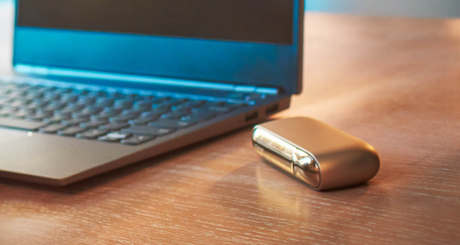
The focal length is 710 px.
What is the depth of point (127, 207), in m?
0.472
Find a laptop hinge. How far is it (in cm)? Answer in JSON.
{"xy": [141, 78], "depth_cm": 71.1}
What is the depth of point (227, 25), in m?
0.651
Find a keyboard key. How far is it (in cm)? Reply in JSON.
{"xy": [147, 131], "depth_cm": 54.1}
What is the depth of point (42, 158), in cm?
50.4
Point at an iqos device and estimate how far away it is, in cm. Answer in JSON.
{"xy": [316, 153], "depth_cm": 46.4}
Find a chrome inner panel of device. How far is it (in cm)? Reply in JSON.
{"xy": [287, 157], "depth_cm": 48.7}
